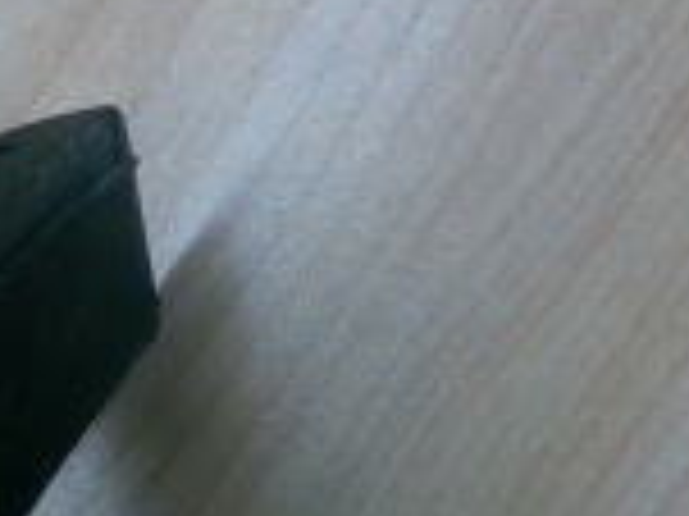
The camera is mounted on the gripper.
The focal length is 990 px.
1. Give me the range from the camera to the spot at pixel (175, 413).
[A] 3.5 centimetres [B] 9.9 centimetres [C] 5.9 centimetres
[B] 9.9 centimetres
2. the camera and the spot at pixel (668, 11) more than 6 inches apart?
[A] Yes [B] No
[B] No
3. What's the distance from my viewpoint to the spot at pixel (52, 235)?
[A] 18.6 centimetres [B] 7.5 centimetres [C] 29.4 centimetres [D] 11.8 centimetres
[B] 7.5 centimetres
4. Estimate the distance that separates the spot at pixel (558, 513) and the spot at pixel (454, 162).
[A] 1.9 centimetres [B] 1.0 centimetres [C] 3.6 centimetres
[C] 3.6 centimetres
